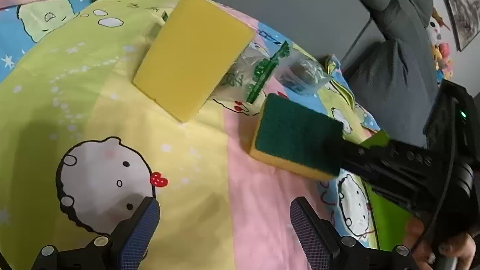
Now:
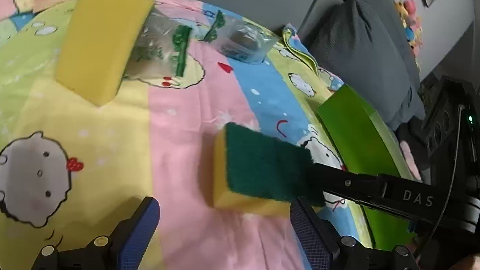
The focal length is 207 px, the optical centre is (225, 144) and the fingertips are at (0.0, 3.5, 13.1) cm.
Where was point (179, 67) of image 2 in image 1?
[251, 95]
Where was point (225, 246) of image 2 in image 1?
[282, 264]
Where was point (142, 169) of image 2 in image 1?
[222, 192]
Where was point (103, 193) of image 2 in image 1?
[186, 212]
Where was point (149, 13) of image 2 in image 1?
[248, 44]
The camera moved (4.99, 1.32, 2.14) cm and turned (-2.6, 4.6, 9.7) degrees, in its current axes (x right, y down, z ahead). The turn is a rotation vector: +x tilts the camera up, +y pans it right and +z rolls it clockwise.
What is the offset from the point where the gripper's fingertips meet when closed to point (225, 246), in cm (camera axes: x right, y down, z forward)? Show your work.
Same point in image 1: (282, 264)
Lens distortion: too large to triangulate
Estimated depth ≈ 13.1 cm
Right of the camera ≈ 0.0 cm
Down from the camera ≈ 7.1 cm
From the fingertips = (right, down, depth) − fingertips = (0.0, 7.1, 13.1) − (0.0, 3.5, 13.1) = (0.0, 3.6, 0.0) cm
Between the fingers? no
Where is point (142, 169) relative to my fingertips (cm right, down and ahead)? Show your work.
Same point in image 1: (222, 192)
Lens distortion: small
Without the rotation = (222, 192) rotated by (2.6, -4.6, -9.7) degrees = (213, 184)
Shift in x = 213 − 142 = 71 px
Pixels from centre = 213 − 225 = -12 px
Depth = (focal length × move right − pixels from centre × move ahead) / shift = (207 × 4.99 − (-12) × 2.14) / 71 = (1032.93 − (-25.68)) / 71 = 1058.61 / 71 = 14.9 cm
Right of the camera ≈ -6.4 cm
Down from the camera ≈ 1.9 cm
From the fingertips = (right, down, depth) − fingertips = (-6.4, 1.9, 14.9) − (0.0, 3.5, 13.1) = (-6.4, -1.6, 1.8) cm
Between the fingers? no
